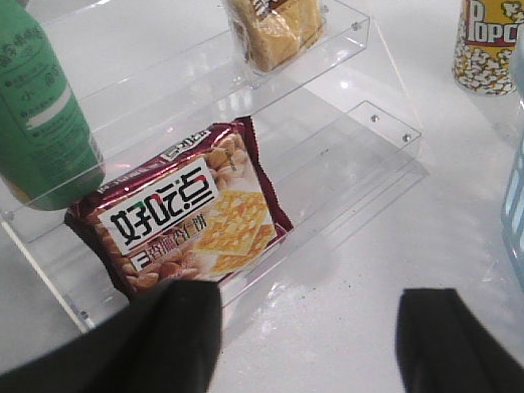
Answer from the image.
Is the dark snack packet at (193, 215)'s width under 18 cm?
Yes.
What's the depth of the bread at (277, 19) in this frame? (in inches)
About 16.3 in.
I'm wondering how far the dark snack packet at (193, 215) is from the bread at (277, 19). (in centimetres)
About 18.0 cm.
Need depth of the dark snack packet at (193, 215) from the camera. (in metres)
About 0.361 m.
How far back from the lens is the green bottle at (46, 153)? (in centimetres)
About 31.6 cm.
